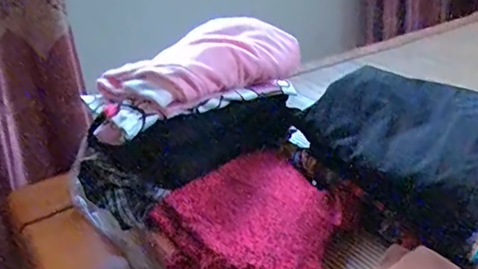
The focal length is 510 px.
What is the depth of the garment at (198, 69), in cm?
69.4
